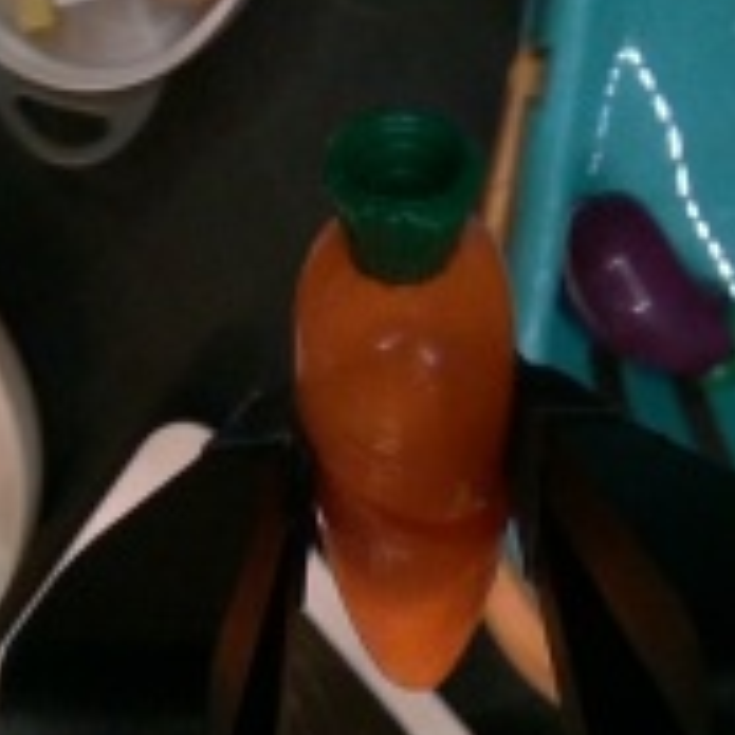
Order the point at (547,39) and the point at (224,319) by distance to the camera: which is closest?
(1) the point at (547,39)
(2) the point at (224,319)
1
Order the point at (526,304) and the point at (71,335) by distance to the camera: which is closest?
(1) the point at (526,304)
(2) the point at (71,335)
1
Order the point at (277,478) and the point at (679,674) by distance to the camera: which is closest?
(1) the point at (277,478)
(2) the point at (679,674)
2
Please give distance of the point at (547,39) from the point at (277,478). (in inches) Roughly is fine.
4 inches
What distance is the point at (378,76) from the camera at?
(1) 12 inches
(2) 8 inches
1
